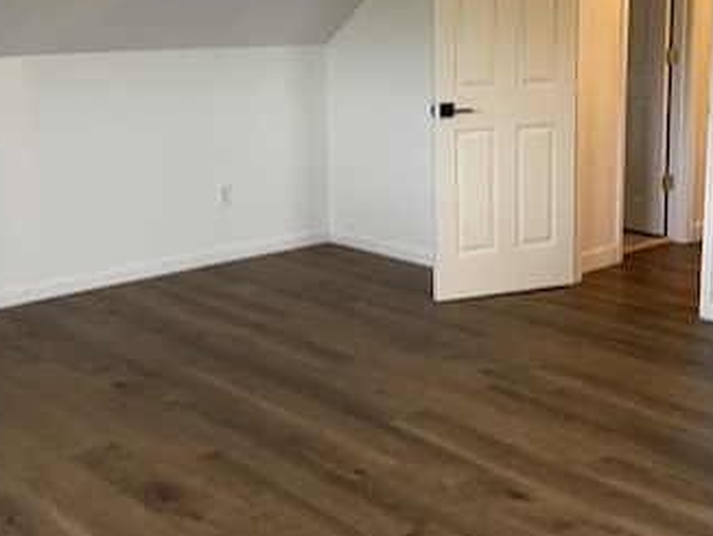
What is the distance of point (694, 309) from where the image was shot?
4.74 m

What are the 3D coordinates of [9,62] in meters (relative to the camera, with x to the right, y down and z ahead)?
(-1.63, -0.97, 4.79)

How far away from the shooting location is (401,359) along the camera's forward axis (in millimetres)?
4146

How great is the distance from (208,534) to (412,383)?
124 cm

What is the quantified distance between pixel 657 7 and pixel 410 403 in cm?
338

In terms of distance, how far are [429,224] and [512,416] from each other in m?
2.14

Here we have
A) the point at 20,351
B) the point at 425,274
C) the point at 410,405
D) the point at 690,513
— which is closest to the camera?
the point at 690,513

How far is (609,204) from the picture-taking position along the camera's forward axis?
550 cm

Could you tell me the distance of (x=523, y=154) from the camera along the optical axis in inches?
192

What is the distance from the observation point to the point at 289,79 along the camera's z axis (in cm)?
589

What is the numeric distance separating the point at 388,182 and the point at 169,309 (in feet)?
5.04

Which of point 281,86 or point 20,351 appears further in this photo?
point 281,86

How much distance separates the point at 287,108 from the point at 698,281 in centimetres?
248

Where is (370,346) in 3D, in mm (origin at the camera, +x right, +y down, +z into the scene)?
(61, 325, 4312)

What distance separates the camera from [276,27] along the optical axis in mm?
5594

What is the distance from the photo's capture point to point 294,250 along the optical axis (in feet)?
19.8

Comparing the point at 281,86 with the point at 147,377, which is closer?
the point at 147,377

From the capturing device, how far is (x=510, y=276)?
501 centimetres

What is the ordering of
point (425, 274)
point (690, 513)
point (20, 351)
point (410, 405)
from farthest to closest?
1. point (425, 274)
2. point (20, 351)
3. point (410, 405)
4. point (690, 513)

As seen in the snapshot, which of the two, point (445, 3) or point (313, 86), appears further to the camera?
point (313, 86)

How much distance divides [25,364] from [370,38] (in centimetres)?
267

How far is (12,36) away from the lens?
15.2ft

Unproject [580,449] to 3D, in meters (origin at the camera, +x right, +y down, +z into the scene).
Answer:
(0.72, 0.58, 3.31)
